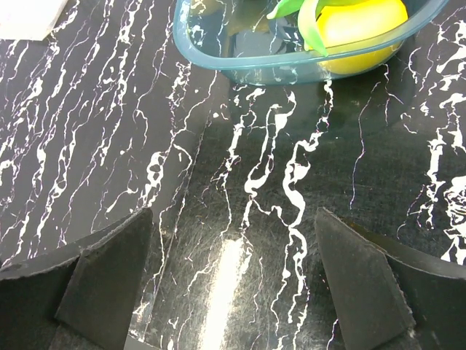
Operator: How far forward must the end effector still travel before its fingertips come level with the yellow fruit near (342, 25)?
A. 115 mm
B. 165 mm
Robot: B.
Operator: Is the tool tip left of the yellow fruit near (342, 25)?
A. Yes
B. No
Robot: A.
